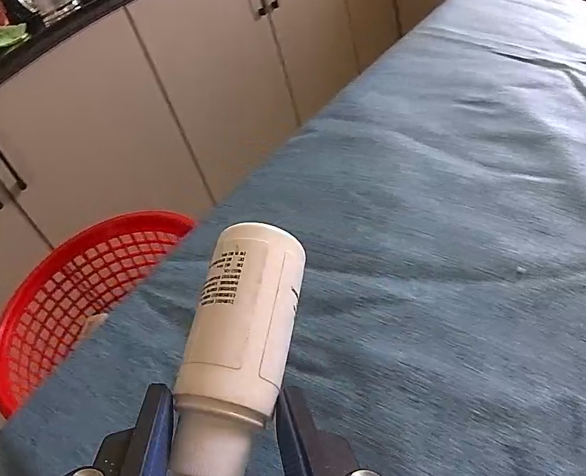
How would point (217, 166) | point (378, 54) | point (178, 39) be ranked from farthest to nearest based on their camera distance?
point (378, 54) → point (217, 166) → point (178, 39)

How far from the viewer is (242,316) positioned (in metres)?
0.12

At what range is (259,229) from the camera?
133 mm

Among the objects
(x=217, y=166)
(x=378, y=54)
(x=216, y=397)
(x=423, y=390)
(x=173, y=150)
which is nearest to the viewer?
(x=216, y=397)

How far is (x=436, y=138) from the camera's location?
0.804ft

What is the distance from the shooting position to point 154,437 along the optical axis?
0.08 meters

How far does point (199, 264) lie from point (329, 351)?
0.08 m

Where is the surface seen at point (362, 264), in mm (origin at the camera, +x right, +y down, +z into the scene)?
(31, 11, 189)

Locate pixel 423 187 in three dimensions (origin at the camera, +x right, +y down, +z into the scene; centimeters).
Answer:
(6.8, -2.7, 21.7)

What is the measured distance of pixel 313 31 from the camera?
1213mm

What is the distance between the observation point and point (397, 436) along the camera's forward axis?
0.444 feet

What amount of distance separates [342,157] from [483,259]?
100 mm

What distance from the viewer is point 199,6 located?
0.87 metres

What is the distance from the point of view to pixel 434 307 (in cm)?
16.8

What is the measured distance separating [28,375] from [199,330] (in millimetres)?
282

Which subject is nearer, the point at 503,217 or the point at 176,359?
the point at 176,359

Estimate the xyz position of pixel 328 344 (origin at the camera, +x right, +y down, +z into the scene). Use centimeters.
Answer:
(1.4, 4.1, 16.5)

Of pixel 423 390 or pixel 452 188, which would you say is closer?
pixel 423 390

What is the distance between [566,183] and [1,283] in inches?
34.08

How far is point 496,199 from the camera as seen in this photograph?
20.3 centimetres

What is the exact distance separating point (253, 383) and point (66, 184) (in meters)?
0.79

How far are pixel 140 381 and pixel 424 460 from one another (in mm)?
118

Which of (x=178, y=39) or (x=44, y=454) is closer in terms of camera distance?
(x=44, y=454)
